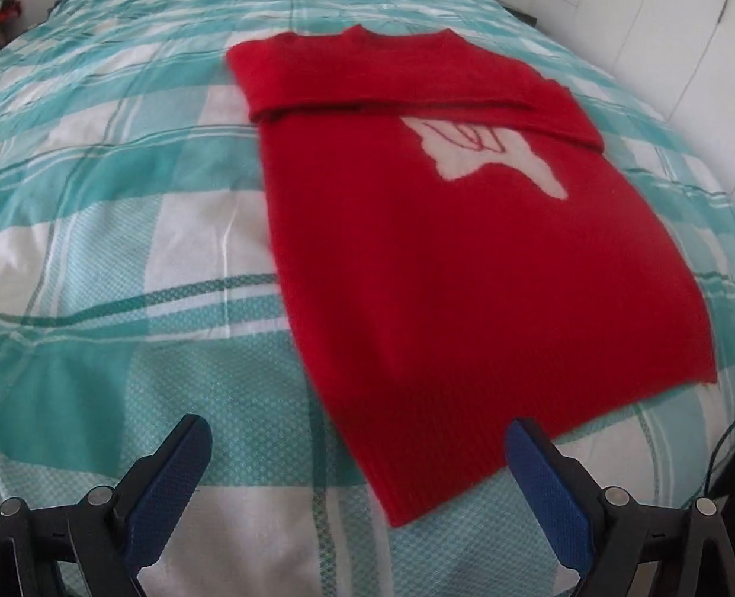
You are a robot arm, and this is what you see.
Is the separation between the checked bedspread located at (94, 230) and the camera under 40 centimetres?
Yes
How far is the checked bedspread located at (94, 230) located from the red knitted sweater located at (455, 253)? (in centimeters) Don't use digits.
Twenty-one centimetres
Where along the depth axis is pixel (595, 561), counting from the camera? (in centimeters) Don't use digits.
Four centimetres
Which object has the greater depth, the red knitted sweater located at (455, 253) or pixel (532, 37)?
Pixel (532, 37)
Say how far pixel (344, 458) is from pixel (320, 299). (in centimeters) Don't use digits.
Seven centimetres
Find the distance between pixel (648, 157) and the camera. (in centimeters) Don't use digits.
Thirty-nine centimetres
What is the depth value of pixel (320, 299)? (in centimeters) Don't use digits.
Sixteen centimetres
Estimate how far pixel (562, 509) lies from pixel (595, 561) in the physical scene. (in centimeters) Don't use digits.
Two centimetres
